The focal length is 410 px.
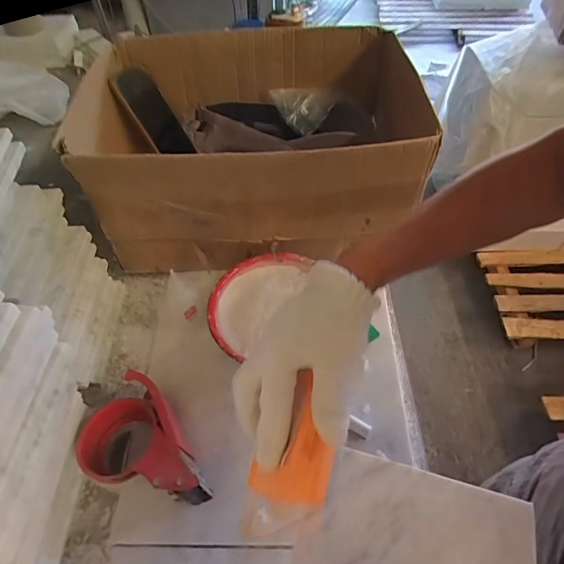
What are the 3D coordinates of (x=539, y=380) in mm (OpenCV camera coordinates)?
(781, 299, 1250)

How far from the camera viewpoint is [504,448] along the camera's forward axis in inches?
45.73

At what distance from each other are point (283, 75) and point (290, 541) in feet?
2.124

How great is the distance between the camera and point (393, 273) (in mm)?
338

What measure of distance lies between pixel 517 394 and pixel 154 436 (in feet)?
3.930

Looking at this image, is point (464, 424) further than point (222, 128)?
Yes

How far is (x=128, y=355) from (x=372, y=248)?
0.362 meters

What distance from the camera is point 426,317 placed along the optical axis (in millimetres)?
1344

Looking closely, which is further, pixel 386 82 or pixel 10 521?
pixel 386 82

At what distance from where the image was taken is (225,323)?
1.637 feet

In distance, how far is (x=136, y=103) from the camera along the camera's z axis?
812 mm

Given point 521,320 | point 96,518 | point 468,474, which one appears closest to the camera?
point 96,518

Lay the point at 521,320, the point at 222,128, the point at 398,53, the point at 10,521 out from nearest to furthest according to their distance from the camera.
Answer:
1. the point at 10,521
2. the point at 222,128
3. the point at 398,53
4. the point at 521,320

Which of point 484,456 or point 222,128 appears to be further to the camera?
point 484,456

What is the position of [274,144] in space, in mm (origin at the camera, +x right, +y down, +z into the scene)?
(-11, -204, 613)

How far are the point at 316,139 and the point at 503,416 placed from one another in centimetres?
105.7

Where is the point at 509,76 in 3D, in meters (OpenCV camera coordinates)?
(0.740, -0.667, 1.340)

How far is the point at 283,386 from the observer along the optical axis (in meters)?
0.298

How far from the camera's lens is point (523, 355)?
131.9 cm

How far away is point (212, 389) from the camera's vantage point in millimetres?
501

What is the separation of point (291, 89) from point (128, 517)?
651 millimetres

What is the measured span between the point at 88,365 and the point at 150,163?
24.8 centimetres

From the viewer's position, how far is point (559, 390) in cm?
127.6
